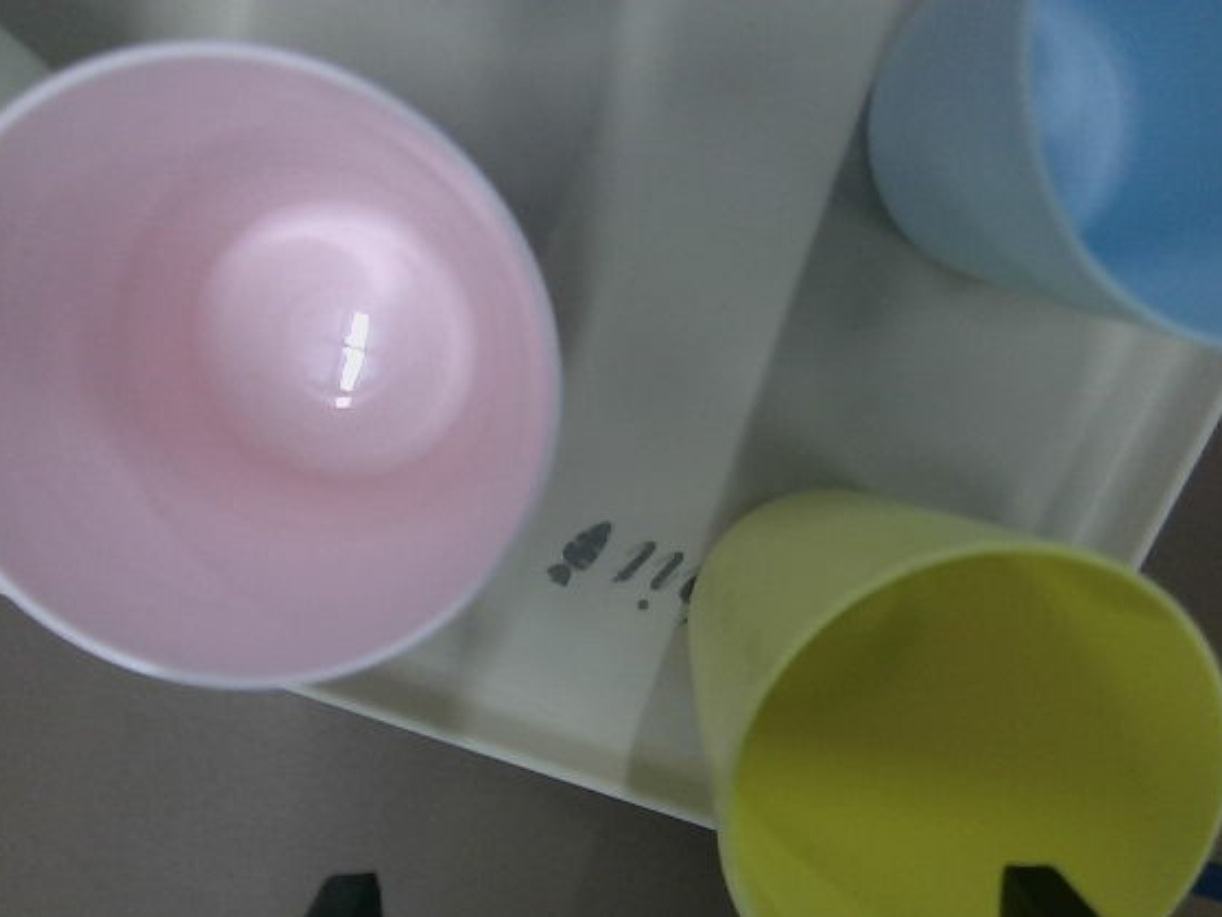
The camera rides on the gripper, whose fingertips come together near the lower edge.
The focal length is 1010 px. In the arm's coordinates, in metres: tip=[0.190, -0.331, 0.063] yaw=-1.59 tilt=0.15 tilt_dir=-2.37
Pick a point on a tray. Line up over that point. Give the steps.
Tray: at (762, 348)
Spot straight below the gripper: (631, 720)
Error right in the image ≈ 0.028 m
Error up in the image ≈ 0.082 m
Image right, in the arm's axes = (cos(yaw), sin(yaw)) = (cos(-1.59), sin(-1.59)) = (-0.019, -1.000)
Image up, in the arm's axes = (-sin(yaw), cos(yaw)) = (1.000, -0.019)
Move = error right × image right + error up × image up = 0.028 × (-0.019, -1.000) + 0.082 × (1.000, -0.019) = (0.081, -0.030) m
New position = tip + move = (0.190, -0.331) + (0.081, -0.030) = (0.271, -0.361) m
Length of the move = √(0.081² + (-0.030)²) = 0.086 m
Lined up already (within 0.02 m)? 0.086 ≥ 0.02, so no
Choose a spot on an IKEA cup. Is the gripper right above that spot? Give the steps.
IKEA cup: at (941, 699)
Spot straight below the gripper: (631, 720)
Error right in the image ≈ 0.061 m
Error up in the image ≈ 0.010 m
Image right, in the arm's axes = (cos(yaw), sin(yaw)) = (cos(-1.59), sin(-1.59)) = (-0.019, -1.000)
Image up, in the arm's axes = (-sin(yaw), cos(yaw)) = (1.000, -0.019)
Move = error right × image right + error up × image up = 0.061 × (-0.019, -1.000) + 0.010 × (1.000, -0.019) = (0.009, -0.061) m
New position = tip + move = (0.190, -0.331) + (0.009, -0.061) = (0.199, -0.392) m
Length of the move = √(0.009² + (-0.061)²) = 0.062 m
Lined up (within 0.02 m)? 0.062 ≥ 0.02, so no
